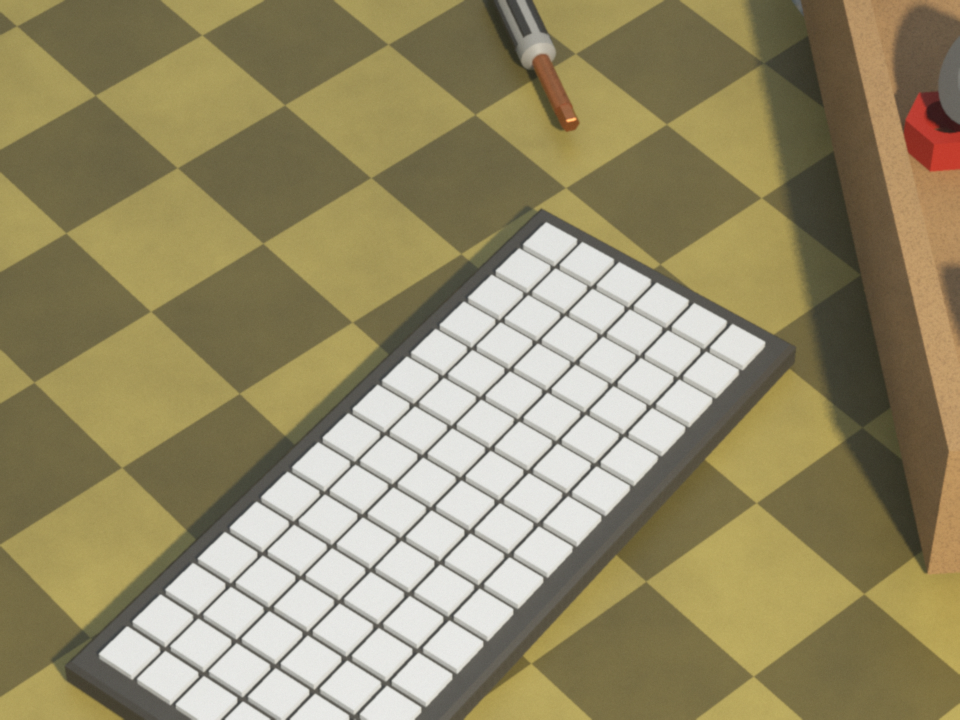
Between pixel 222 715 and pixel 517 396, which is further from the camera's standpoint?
pixel 517 396

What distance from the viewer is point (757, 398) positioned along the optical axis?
51.50 inches

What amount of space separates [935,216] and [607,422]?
19.0 centimetres

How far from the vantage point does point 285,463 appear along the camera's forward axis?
1.27 meters

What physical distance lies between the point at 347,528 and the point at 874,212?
0.840 ft

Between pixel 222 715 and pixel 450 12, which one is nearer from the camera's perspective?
pixel 222 715

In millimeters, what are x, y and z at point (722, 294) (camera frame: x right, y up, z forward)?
(102, 28, 1353)

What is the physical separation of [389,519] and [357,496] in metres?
0.02

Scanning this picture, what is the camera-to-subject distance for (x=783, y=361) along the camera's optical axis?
1.31 metres

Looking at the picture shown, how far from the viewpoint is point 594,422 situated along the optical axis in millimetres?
1284

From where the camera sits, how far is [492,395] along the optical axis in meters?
1.29

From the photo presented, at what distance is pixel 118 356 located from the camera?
52.34 inches

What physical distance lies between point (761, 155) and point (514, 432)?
0.20m

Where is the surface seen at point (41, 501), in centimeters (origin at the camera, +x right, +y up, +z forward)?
(-17.4, -5.6, 127.9)

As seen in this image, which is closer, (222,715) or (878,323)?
(222,715)

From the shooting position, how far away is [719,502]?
1279 mm

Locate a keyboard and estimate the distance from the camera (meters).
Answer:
(445, 499), 1.258 meters

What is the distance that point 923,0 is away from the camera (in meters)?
1.47
